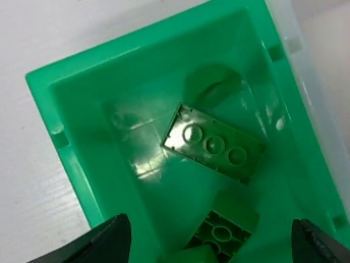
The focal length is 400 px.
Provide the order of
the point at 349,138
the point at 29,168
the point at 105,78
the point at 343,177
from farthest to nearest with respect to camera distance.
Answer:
the point at 29,168, the point at 349,138, the point at 105,78, the point at 343,177

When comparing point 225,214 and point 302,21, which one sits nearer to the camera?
point 225,214

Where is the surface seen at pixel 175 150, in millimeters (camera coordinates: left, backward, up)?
(-1, -261, -13)

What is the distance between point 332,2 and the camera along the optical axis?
24.6cm

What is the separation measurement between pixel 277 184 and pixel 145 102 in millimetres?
104

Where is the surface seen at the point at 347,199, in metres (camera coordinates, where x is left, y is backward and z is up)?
(-0.085, -0.187, -0.033)

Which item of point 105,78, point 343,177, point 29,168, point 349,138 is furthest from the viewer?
point 29,168

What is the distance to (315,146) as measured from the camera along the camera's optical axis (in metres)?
0.189

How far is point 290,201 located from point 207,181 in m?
0.059

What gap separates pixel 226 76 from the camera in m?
0.267

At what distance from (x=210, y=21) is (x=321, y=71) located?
0.106 meters

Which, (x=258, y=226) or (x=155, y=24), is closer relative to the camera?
(x=155, y=24)

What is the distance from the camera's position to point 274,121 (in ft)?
0.750

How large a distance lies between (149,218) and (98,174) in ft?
0.239

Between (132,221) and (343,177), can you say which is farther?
(132,221)

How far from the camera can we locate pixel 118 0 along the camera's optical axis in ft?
0.914

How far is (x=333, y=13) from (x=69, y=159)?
0.193m

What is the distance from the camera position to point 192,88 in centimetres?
26.8

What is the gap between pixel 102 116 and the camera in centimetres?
26.7

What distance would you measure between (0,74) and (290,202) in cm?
21.2

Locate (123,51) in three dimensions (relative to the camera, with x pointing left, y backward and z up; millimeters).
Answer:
(24, -199, 37)

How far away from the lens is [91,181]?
199mm

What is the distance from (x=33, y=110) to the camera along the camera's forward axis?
0.924 ft
